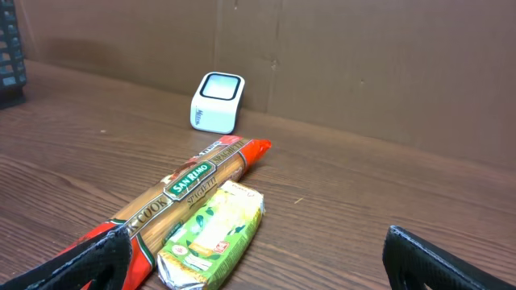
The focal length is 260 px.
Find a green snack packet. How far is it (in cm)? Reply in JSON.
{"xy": [201, 252], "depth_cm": 24.7}
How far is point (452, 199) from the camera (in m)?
0.42
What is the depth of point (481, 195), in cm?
43.4
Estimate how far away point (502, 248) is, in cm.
33.5
